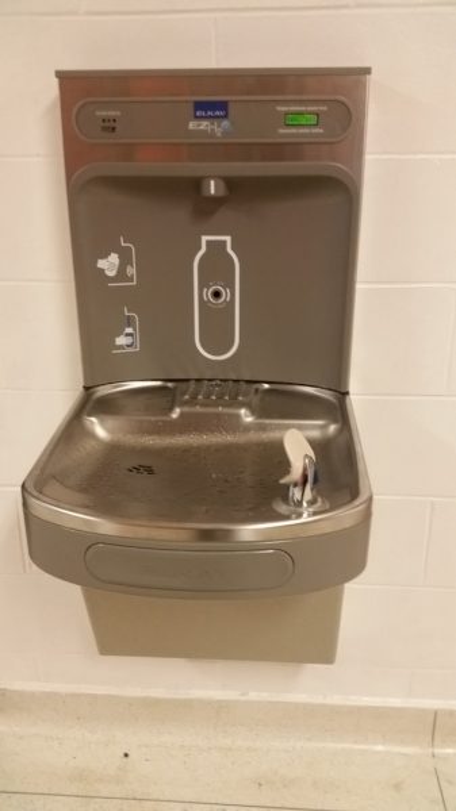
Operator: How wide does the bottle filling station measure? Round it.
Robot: ~0.4 m
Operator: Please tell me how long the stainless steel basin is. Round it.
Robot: ~0.5 m
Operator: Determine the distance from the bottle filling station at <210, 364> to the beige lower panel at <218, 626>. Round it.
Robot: ~0.4 m
